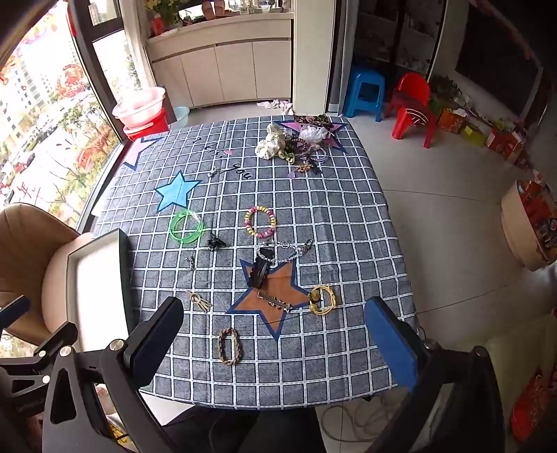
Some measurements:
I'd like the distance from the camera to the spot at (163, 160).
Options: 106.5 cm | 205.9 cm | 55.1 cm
55.1 cm

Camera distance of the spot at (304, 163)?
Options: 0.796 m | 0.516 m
0.516 m

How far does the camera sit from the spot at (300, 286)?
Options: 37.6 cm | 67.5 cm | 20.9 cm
37.6 cm

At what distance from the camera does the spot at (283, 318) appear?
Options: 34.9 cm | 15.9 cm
34.9 cm

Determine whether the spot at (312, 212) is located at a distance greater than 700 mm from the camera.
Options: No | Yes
No

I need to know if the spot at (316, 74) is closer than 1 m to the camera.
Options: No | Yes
No

